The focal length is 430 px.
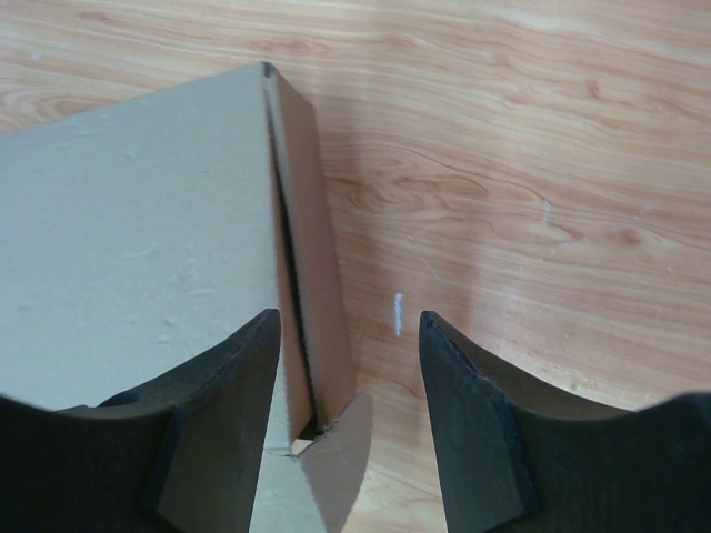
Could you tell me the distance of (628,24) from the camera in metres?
0.227

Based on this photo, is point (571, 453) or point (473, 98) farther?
point (473, 98)

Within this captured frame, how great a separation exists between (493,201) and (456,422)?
178mm

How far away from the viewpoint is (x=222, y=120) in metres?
0.214

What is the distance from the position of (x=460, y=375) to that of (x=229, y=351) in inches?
2.11

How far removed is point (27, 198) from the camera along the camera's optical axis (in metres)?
0.245

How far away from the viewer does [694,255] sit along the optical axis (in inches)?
8.95

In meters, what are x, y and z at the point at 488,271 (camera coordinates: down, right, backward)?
(0.005, 0.079, -0.252)

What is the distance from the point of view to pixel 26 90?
31.7 cm

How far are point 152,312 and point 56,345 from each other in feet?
0.217

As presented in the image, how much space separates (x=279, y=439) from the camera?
0.174m

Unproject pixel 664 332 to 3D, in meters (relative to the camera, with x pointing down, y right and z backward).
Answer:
(0.038, 0.170, -0.233)

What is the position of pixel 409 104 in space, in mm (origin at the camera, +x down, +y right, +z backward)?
(-94, 34, -255)

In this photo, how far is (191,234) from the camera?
0.700 ft

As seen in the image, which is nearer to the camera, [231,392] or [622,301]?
[231,392]

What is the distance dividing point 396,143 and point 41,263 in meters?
0.213

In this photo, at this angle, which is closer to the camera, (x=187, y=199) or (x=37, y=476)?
(x=37, y=476)

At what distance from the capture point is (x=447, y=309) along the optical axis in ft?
0.847

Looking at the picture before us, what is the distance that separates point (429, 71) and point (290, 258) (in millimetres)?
138

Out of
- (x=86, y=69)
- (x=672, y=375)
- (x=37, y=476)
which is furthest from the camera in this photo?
(x=86, y=69)

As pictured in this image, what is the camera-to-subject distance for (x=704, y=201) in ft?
0.737

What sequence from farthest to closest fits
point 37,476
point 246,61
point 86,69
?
point 86,69, point 246,61, point 37,476

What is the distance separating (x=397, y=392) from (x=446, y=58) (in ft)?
0.663
